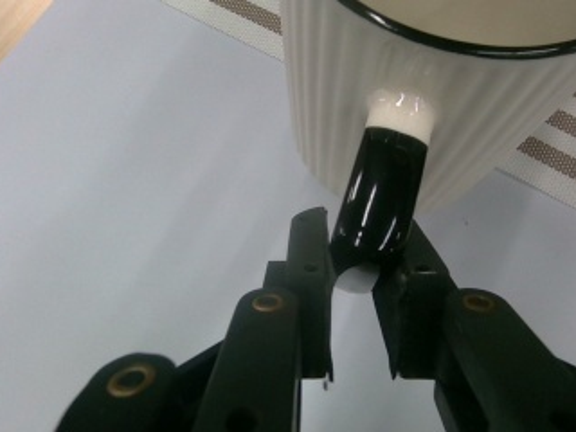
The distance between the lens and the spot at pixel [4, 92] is 24.6 centimetres.
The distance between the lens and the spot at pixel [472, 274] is 19.1 centimetres.
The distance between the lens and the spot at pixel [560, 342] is 17.9 centimetres.
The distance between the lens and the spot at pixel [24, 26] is 27.5 centimetres.
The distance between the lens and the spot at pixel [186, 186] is 21.9 centimetres.
